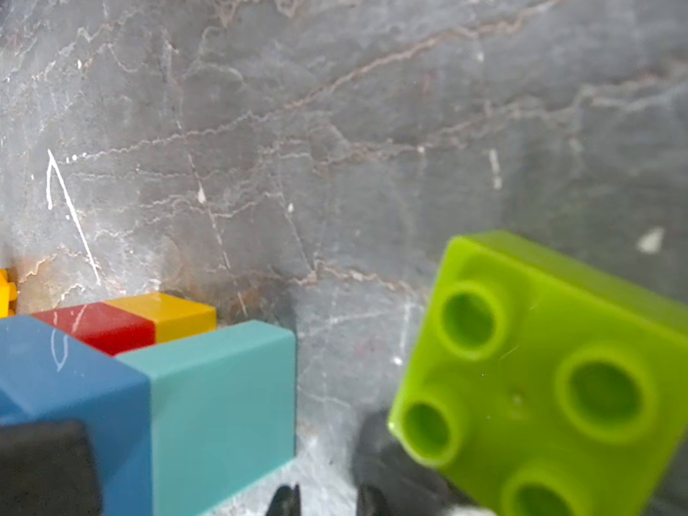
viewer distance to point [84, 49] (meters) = 0.169
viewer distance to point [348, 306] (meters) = 0.099
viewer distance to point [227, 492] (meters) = 0.097
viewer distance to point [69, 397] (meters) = 0.073
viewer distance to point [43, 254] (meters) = 0.210
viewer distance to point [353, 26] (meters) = 0.092
